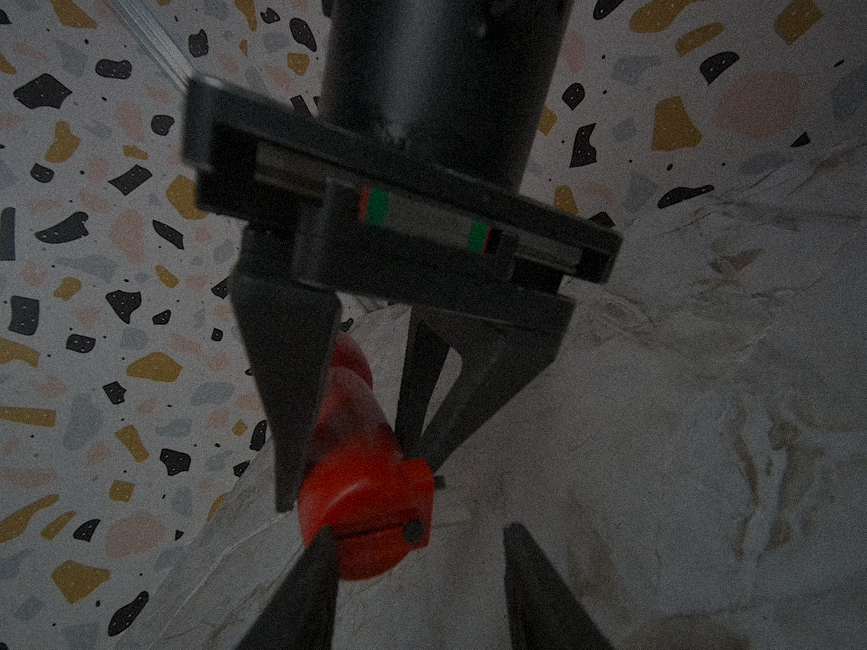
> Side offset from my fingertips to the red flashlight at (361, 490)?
1.5 cm to the left
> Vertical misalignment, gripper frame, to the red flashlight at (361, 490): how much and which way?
1.2 cm up
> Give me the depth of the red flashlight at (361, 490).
9.5 cm
